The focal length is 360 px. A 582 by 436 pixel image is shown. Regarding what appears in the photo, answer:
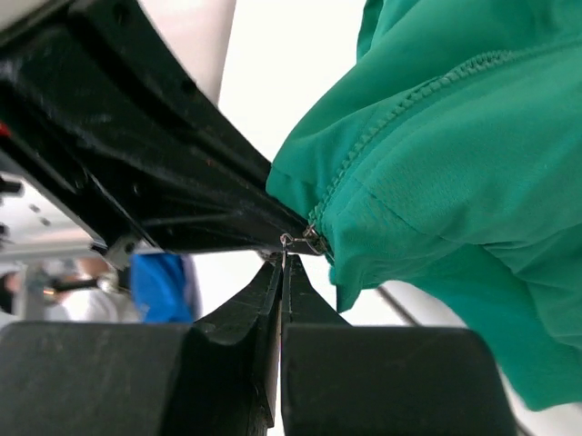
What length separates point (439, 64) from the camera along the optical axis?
130mm

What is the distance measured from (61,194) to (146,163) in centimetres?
4.4

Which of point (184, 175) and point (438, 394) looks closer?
point (438, 394)

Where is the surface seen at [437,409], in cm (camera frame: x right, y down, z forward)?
(1.1, 1.6, 2.9)

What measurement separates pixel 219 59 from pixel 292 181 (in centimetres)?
67.3

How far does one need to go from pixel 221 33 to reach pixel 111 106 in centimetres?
66.9

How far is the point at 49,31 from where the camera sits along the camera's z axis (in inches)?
4.24

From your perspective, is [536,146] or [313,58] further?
[313,58]

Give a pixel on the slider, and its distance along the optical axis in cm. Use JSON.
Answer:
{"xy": [312, 240], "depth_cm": 14.4}

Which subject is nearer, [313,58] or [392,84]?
[392,84]

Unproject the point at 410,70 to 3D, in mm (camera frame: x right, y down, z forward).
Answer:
(41, -54, 132)

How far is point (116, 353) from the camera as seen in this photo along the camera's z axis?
0.03m

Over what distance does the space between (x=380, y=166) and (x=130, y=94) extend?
93mm

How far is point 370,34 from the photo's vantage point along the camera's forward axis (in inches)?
13.28

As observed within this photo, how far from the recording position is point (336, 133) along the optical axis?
0.421ft

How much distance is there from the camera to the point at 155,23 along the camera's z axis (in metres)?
0.63

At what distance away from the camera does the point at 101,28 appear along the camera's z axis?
0.12 metres

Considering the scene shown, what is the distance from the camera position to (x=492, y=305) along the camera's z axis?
0.603ft
